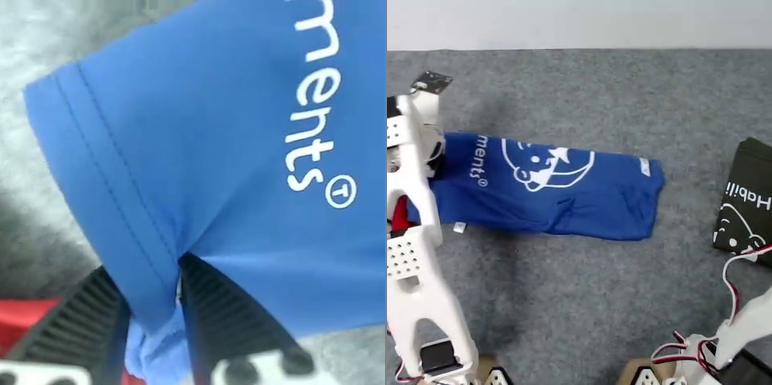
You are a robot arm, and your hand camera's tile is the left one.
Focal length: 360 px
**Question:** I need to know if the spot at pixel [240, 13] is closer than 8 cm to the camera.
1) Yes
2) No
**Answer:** 2

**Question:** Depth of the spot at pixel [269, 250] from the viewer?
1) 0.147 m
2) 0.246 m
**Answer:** 1

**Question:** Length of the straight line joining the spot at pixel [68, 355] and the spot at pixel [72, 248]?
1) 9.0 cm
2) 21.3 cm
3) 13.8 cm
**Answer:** 1

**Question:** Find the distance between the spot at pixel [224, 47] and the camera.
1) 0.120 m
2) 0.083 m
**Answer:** 1

